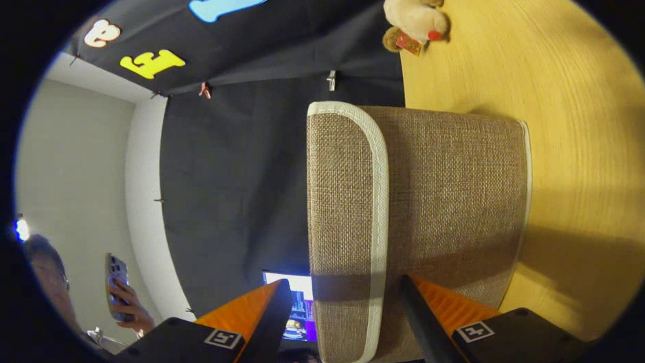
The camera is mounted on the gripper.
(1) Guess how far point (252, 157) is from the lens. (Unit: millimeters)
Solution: 1061 mm
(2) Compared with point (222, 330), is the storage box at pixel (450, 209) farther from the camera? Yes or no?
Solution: Yes
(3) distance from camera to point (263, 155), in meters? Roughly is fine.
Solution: 1.05 m
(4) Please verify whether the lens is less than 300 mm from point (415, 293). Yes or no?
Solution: Yes
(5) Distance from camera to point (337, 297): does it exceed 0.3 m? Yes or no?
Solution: No
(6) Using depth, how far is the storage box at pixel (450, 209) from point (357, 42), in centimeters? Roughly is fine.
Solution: 93 cm
